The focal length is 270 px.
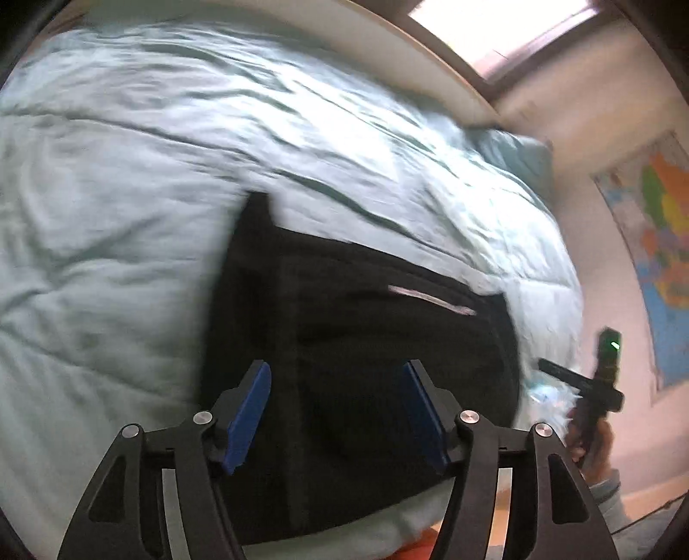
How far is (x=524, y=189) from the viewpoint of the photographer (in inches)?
30.01

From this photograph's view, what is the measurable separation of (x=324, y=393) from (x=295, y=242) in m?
0.154

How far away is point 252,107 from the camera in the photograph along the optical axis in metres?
0.382

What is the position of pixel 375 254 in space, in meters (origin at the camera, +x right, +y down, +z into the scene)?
(0.043, -0.042, 0.307)

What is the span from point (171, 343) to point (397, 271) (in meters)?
0.252

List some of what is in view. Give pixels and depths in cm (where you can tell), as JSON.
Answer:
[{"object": "black garment", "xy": [366, 344], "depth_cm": 25.6}, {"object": "bed", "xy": [128, 181], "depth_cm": 23.2}, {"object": "pale green duvet", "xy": [107, 258]}]

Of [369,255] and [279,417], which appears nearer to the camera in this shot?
[279,417]

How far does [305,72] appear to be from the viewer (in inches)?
20.28

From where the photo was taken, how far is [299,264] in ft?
0.853

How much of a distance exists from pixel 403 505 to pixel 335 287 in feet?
0.934

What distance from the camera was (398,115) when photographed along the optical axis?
664 millimetres

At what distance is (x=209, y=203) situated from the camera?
29.3 centimetres

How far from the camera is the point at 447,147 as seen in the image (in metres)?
0.762

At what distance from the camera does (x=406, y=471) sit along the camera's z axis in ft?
0.803

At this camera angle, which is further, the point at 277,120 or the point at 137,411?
the point at 277,120

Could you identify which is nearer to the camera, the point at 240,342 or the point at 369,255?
the point at 240,342

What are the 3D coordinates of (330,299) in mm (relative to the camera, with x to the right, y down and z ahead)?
(-8, 8, 254)

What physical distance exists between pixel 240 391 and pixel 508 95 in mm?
1350
